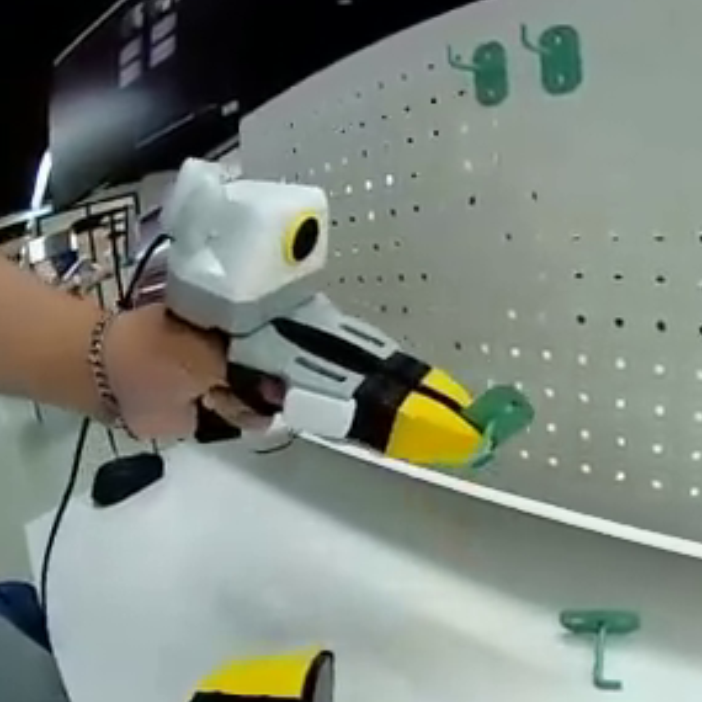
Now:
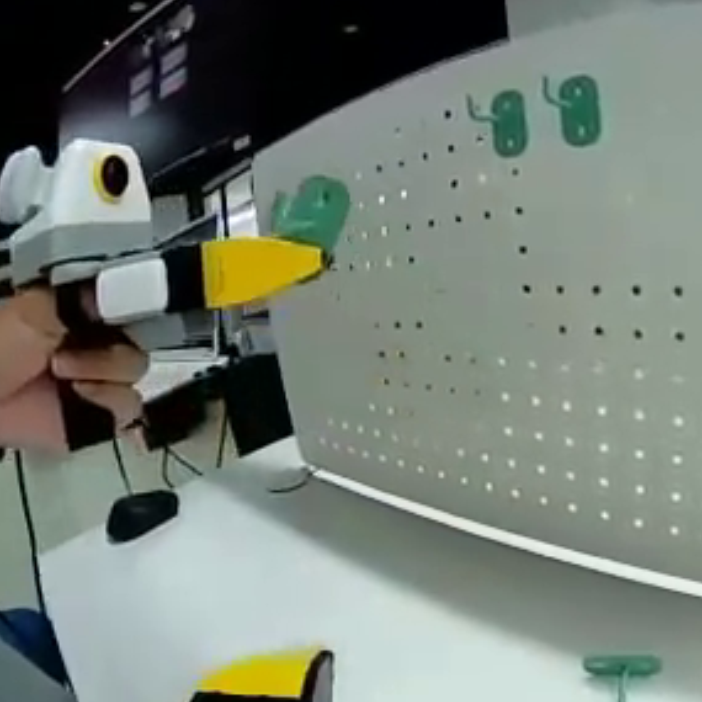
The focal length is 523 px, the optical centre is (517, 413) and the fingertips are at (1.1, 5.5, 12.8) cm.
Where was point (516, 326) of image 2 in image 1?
[495, 275]
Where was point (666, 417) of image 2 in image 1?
[647, 365]
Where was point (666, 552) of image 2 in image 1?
[648, 508]
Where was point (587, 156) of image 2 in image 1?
[567, 103]
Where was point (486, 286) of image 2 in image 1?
[467, 236]
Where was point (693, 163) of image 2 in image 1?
[674, 109]
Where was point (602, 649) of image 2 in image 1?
[579, 603]
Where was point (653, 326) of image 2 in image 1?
[634, 273]
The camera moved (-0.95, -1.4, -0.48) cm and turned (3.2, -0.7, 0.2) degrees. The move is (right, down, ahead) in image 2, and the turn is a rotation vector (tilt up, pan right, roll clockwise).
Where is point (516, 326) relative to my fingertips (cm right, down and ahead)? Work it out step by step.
Match in image 1: (495, 275)
Lens distortion: too large to triangulate
Depth by eye ~ 35.0 cm
Right of the camera = (x - centre x) * depth / focal length = (516 - 517) * 35.0 / 523 = -0.1 cm
Down from the camera = (y - centre y) * depth / focal length = (326 - 413) * 35.0 / 523 = -5.8 cm
From the fingertips = (right, down, depth) - fingertips = (-0.1, -5.8, 35.0) - (1.1, 5.5, 12.8) = (-1.2, -11.3, 22.2) cm
Between the fingers? no
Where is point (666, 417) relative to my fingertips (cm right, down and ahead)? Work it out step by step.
Match in image 1: (647, 365)
Lens distortion: too large to triangulate
Depth by eye ~ 31.0 cm
Right of the camera ~ 9.1 cm
Down from the camera ~ 0.3 cm
From the fingertips = (right, down, depth) - fingertips = (9.1, 0.3, 31.0) - (1.1, 5.5, 12.8) = (8.0, -5.2, 18.2) cm
Between the fingers? no
